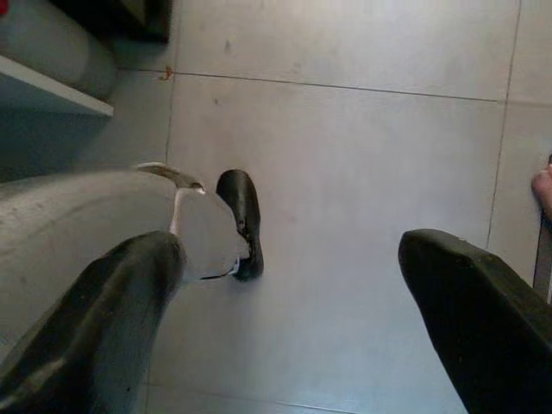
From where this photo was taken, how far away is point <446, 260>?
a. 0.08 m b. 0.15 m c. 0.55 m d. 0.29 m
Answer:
a
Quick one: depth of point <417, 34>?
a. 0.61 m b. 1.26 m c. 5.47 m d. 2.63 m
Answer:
a
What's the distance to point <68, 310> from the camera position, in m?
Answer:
0.06 m
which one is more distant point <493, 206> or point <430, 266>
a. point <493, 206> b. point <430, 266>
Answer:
a
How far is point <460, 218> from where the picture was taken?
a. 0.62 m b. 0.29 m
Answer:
a
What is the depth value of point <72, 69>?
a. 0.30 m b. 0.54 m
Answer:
b
